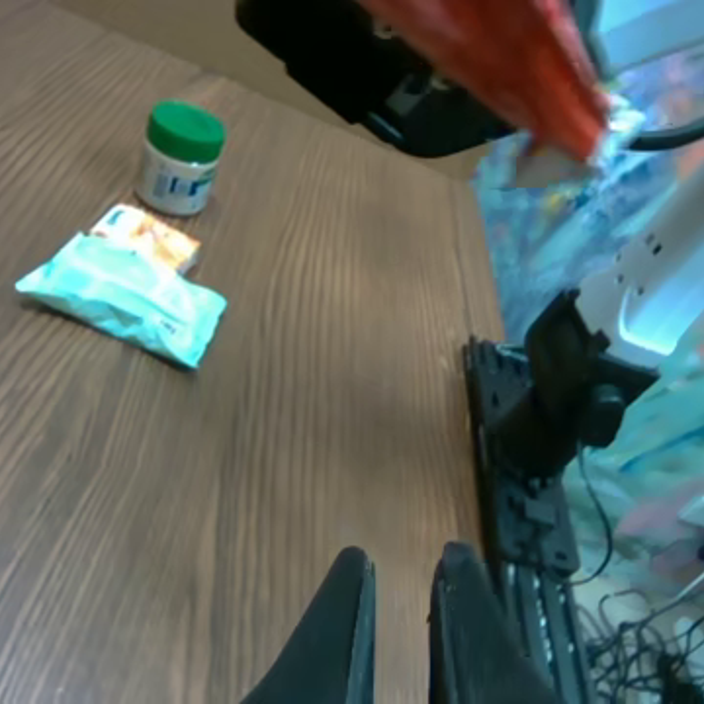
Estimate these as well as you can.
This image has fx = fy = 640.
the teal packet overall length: 5 inches.
